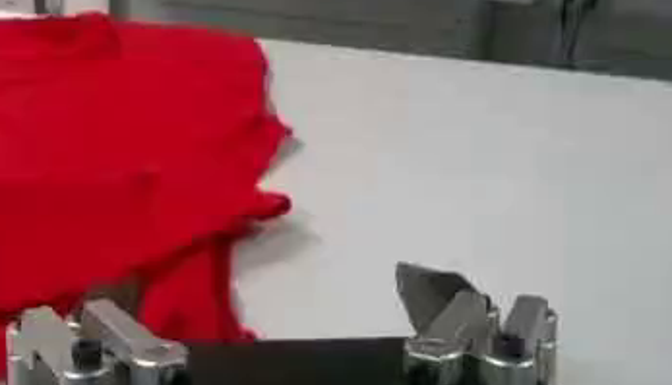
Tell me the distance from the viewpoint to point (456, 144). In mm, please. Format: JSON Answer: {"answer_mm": 414}
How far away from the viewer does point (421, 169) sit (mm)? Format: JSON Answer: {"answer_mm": 379}
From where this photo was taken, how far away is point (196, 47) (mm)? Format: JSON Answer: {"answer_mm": 508}
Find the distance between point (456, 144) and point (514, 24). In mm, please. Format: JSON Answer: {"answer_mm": 1076}
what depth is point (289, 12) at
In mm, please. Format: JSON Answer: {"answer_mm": 1557}
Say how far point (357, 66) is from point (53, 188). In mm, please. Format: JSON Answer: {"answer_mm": 286}
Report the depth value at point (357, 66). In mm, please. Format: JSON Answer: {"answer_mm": 516}
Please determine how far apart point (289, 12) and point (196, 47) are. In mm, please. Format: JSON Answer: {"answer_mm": 1099}
